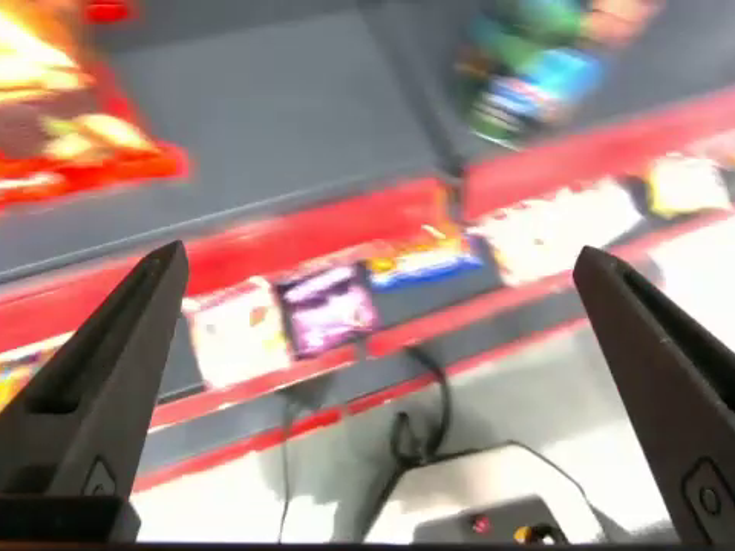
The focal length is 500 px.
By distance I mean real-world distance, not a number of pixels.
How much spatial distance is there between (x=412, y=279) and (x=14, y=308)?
0.519m

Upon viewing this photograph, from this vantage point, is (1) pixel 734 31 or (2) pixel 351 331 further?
(2) pixel 351 331

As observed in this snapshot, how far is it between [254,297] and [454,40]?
41.7 centimetres

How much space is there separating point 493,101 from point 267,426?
2.771ft

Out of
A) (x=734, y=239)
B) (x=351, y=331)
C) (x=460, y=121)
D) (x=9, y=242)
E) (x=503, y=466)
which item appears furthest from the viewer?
(x=734, y=239)

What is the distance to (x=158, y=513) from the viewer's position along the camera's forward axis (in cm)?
97.5

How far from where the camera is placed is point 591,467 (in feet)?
3.975

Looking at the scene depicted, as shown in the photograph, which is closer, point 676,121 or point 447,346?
point 676,121

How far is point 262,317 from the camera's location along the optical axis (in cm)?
65.4

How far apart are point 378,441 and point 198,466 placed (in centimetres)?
37.9

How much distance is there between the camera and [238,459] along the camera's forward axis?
1.022 m

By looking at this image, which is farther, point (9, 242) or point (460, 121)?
point (460, 121)

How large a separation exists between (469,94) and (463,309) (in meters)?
0.448

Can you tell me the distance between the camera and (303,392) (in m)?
1.009

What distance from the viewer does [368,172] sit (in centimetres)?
30.1

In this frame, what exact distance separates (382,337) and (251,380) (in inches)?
7.38

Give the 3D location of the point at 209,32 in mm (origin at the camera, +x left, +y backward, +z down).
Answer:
(107, -331, -162)

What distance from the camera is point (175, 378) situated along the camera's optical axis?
0.625 metres

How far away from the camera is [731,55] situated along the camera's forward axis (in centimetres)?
38.2

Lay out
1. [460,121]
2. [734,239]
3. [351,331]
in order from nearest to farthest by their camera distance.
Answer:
[460,121] < [351,331] < [734,239]

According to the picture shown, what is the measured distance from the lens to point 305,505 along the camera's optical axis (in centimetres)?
102.6

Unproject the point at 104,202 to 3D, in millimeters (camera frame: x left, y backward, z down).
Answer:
(147, -272, -40)

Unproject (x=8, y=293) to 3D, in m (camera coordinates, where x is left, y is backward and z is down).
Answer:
(0.190, -0.254, 0.009)
